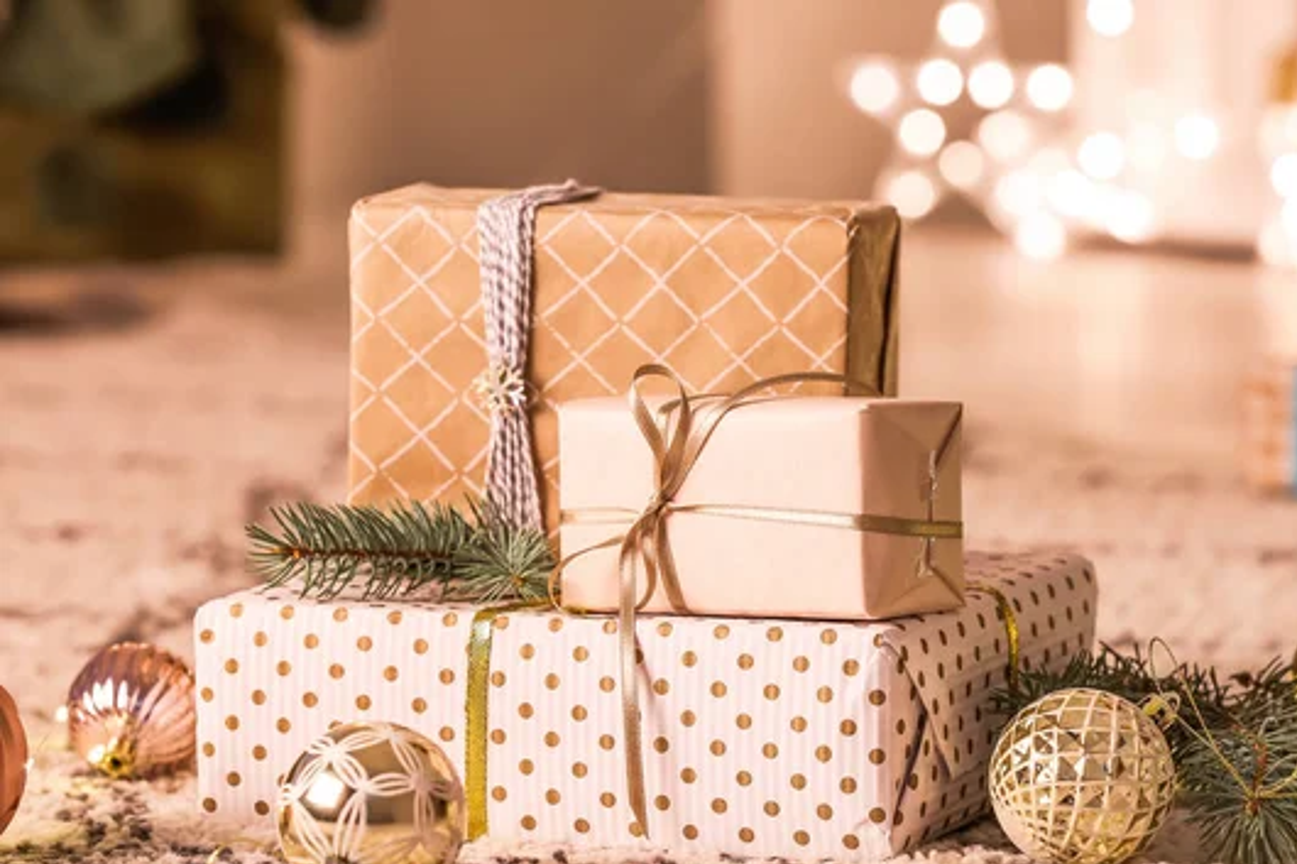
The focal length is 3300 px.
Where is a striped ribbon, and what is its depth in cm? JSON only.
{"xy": [512, 343], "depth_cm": 120.7}
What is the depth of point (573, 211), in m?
1.21
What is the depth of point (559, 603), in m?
1.13
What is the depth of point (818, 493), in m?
1.09
